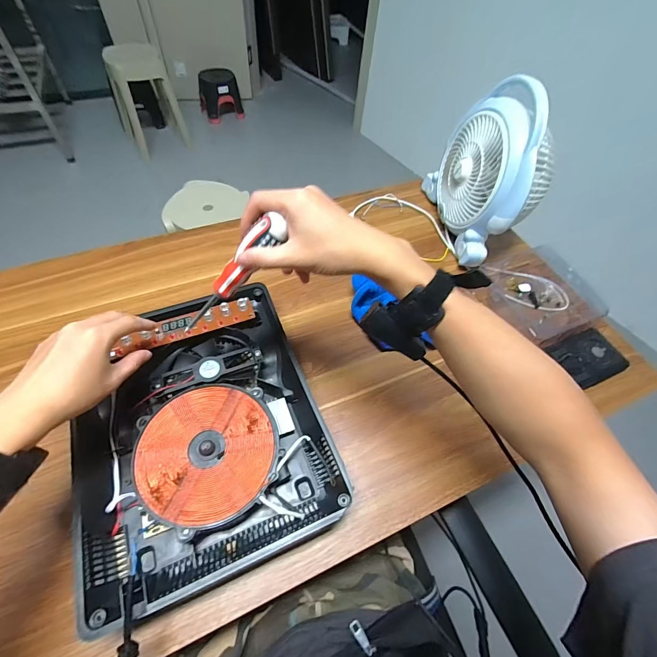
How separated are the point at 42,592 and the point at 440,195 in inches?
33.18

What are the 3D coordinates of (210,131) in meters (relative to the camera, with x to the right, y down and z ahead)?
(-0.797, -1.334, 2.352)

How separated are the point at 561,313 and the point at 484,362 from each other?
45.4 cm

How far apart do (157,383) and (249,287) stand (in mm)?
188

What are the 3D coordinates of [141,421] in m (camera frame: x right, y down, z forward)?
(-0.219, 0.110, 0.408)

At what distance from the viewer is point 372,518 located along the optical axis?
416 mm

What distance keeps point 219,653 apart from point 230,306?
43.4 centimetres

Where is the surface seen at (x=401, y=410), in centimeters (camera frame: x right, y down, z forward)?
(10.3, 11.7, 49.4)

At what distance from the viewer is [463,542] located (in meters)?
0.49

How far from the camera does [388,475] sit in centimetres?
44.9

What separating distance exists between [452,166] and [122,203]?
2.24m

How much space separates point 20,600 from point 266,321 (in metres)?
0.40

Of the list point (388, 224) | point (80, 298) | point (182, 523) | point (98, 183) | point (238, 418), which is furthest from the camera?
point (98, 183)

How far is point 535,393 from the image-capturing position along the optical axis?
273 millimetres

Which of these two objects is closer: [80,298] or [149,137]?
[80,298]

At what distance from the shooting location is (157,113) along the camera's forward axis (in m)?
2.17

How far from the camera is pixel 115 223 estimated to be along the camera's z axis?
7.375 ft

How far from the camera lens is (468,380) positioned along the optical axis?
0.31 m

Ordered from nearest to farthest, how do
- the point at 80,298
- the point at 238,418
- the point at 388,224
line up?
the point at 238,418, the point at 80,298, the point at 388,224

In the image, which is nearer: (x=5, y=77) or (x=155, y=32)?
(x=5, y=77)

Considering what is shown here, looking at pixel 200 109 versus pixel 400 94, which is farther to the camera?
pixel 200 109

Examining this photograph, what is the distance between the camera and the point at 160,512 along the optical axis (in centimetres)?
35.9

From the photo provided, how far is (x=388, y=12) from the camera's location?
1.85 metres
